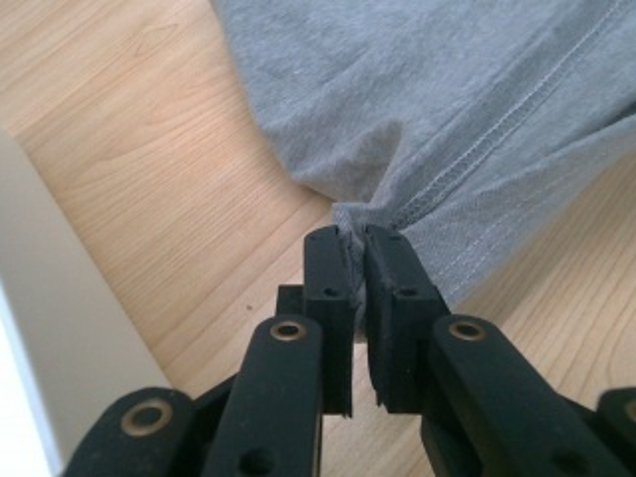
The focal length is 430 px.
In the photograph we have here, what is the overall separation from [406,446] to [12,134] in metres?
0.264

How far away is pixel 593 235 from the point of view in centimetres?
16.7

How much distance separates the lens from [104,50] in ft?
0.858

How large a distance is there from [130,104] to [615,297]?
0.248 metres

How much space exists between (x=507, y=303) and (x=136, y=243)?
0.162 metres

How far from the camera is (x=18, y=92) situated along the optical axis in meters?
0.259

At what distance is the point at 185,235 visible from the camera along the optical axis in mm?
197

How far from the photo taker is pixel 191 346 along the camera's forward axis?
17.5 cm

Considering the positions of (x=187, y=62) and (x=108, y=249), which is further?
(x=187, y=62)

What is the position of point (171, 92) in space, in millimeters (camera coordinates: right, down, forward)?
(-81, -81, 236)

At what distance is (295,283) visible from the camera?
0.179 m

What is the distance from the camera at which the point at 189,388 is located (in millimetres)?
169

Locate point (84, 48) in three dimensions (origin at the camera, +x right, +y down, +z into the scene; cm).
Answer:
(-14.7, -11.9, 26.5)

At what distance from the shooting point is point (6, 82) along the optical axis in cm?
26.5

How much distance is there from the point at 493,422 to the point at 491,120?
112 mm

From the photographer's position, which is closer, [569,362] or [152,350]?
[569,362]

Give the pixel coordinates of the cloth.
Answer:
[444, 110]

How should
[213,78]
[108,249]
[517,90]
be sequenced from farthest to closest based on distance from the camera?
[213,78]
[108,249]
[517,90]
